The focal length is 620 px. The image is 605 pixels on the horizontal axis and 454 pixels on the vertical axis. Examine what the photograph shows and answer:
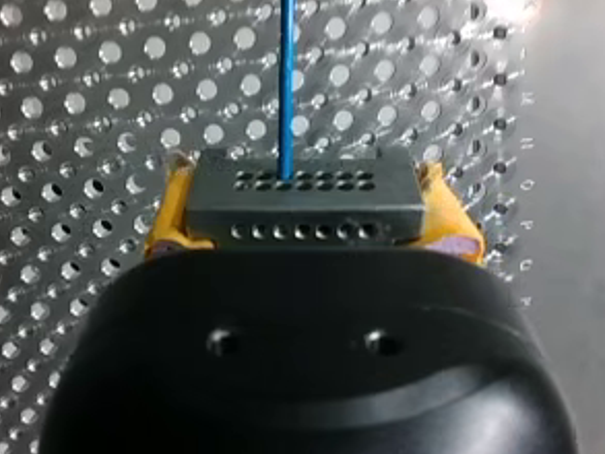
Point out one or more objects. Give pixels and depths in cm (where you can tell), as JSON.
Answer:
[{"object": "connector", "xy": [302, 197], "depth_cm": 11.5}, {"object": "blue cable", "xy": [288, 71]}]

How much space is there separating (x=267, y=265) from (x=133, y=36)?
22.3cm

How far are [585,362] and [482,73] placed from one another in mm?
161

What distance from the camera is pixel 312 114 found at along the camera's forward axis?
0.935ft

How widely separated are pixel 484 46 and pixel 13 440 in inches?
12.36

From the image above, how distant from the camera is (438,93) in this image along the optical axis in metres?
0.283

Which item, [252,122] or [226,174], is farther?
[252,122]

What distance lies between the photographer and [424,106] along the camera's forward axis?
285mm

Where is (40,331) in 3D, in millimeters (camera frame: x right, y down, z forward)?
(-135, 54, 315)

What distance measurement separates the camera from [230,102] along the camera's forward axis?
0.926ft

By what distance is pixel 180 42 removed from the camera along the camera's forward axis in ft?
0.898

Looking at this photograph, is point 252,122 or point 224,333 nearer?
point 224,333

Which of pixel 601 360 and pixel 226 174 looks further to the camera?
pixel 601 360

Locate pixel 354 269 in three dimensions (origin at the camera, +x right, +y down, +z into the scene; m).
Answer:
(0.007, 0.005, 0.080)

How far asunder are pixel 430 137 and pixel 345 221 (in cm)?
18.8

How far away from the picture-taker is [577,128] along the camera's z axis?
28.9cm

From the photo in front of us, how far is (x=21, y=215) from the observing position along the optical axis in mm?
296

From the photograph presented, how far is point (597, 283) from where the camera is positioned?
313 mm
